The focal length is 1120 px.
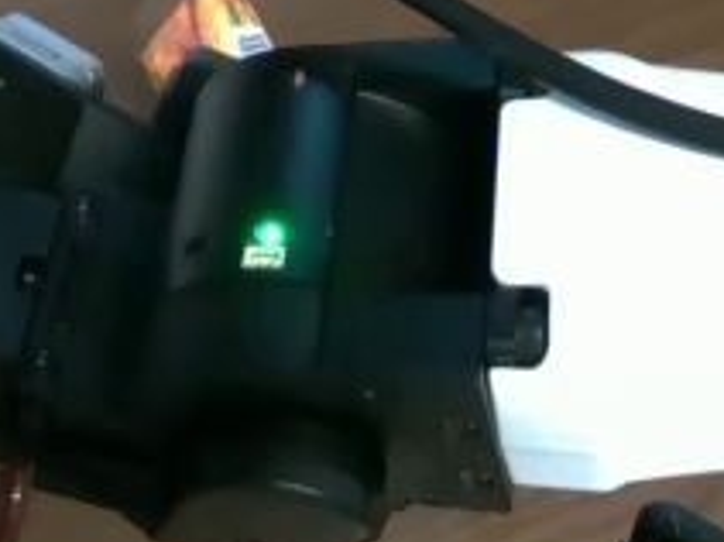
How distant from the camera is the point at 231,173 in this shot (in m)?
0.197

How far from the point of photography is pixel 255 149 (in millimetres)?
197

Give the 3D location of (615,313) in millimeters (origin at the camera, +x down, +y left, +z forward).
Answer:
(6, -36, 178)

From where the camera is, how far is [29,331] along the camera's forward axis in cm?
22.4

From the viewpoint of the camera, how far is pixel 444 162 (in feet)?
0.647

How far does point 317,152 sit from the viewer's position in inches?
7.67

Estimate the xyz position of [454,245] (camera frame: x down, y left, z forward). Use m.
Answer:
(-0.005, -0.014, 0.192)

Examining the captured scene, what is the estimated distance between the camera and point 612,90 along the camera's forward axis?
0.612ft

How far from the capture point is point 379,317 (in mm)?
183

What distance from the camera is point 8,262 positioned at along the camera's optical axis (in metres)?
0.229

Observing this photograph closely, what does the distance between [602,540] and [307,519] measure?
342 mm

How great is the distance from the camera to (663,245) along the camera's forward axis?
0.181 meters

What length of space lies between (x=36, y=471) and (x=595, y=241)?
0.450 ft

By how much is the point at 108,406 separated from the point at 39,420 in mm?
19

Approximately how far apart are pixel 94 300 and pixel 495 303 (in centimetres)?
9.2

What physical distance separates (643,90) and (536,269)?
3.4cm

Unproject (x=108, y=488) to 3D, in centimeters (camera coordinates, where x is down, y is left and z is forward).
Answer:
(4.9, 5.7, 24.7)

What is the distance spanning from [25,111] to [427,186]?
0.107 metres
